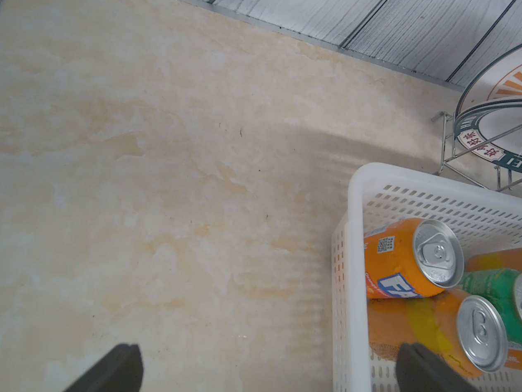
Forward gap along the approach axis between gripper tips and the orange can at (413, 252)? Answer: about 11.4 centimeters
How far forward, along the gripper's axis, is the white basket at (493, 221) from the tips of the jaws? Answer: about 21.4 centimeters
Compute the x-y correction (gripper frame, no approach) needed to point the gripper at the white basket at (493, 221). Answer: 27.6 centimeters right, then 9.1 centimeters down
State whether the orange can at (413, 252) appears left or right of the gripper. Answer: right
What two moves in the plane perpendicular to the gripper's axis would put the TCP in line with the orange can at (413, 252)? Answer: 12.3 centimeters right, then 5.4 centimeters down
